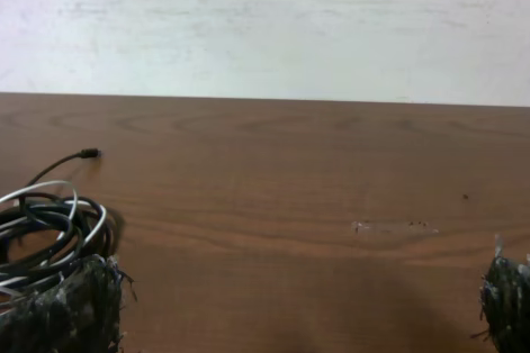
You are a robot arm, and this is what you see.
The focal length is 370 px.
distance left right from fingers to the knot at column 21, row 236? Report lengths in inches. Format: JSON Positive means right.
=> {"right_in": -10.1}
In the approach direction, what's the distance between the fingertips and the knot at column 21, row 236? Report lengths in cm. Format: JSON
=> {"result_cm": 20.6}
